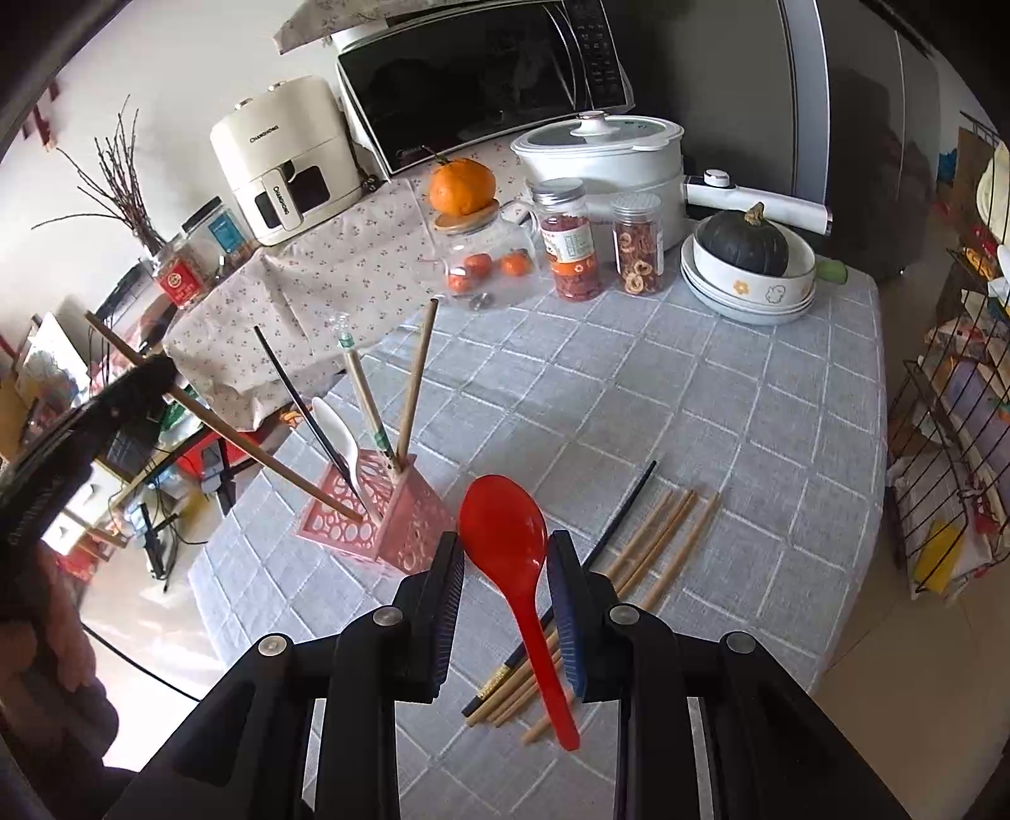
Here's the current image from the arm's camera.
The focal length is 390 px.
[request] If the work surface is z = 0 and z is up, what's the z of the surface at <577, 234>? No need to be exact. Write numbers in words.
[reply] Nine centimetres
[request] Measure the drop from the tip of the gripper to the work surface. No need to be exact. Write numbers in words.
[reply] Sixteen centimetres
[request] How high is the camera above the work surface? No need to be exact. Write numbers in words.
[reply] Twenty-nine centimetres
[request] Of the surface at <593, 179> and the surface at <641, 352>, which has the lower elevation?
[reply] The surface at <641, 352>
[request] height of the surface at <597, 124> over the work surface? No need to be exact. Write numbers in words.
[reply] Nineteen centimetres
